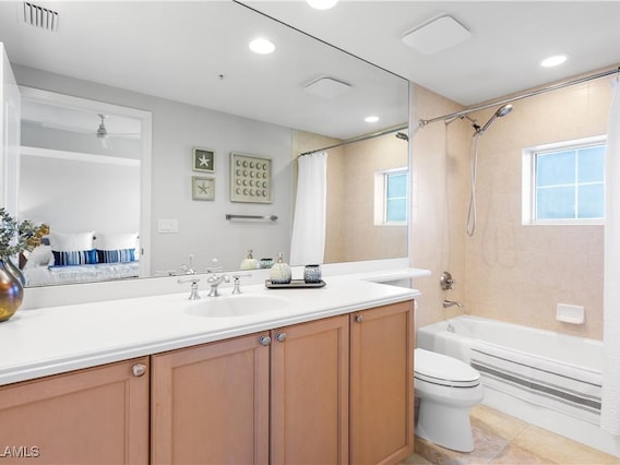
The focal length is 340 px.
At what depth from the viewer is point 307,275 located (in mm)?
1814

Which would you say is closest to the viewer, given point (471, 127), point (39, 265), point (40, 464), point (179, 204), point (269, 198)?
point (40, 464)

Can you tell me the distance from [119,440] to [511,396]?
232cm

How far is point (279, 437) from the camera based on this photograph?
122 cm

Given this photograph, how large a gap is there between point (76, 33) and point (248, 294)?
1311 mm

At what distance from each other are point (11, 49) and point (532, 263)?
3.31m

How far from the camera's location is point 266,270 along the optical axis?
1.92m

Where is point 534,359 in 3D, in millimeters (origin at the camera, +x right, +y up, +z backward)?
(1390, -788, -2112)

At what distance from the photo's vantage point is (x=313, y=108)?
2.16 meters

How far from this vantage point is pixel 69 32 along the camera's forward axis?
55.2 inches

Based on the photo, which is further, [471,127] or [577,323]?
[471,127]

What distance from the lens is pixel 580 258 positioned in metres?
2.44

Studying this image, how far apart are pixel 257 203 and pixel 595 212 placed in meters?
2.43

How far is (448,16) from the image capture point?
1798 mm

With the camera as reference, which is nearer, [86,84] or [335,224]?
[86,84]

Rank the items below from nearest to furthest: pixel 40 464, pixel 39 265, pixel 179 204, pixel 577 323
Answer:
pixel 40 464 → pixel 39 265 → pixel 179 204 → pixel 577 323

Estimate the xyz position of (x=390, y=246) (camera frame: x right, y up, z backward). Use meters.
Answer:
(0.60, -0.10, -2.57)

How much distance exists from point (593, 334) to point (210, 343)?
2656 millimetres

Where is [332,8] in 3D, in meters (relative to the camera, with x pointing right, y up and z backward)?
(0.12, 1.16, -1.77)

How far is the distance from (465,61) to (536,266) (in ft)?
5.34

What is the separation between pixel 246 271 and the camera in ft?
6.05

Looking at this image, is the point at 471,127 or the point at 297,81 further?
the point at 471,127

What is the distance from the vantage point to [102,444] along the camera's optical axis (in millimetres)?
898
